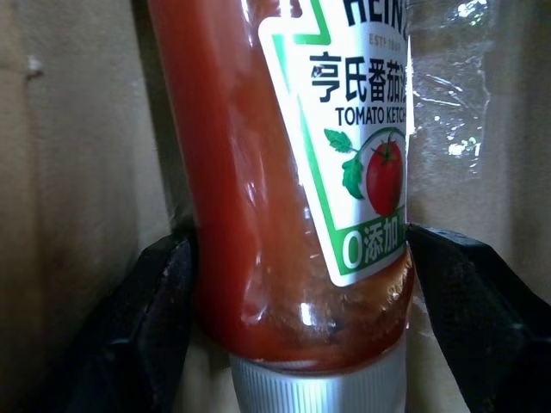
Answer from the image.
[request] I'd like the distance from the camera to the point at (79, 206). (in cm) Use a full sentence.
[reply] The distance from the camera to the point at (79, 206) comes out to 6.9 centimetres.
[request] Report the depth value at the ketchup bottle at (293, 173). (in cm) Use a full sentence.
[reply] The z-distance from the camera to the ketchup bottle at (293, 173) is 7.1 centimetres.
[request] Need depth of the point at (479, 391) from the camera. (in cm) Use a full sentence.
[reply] The camera depth at the point at (479, 391) is 7.0 centimetres.
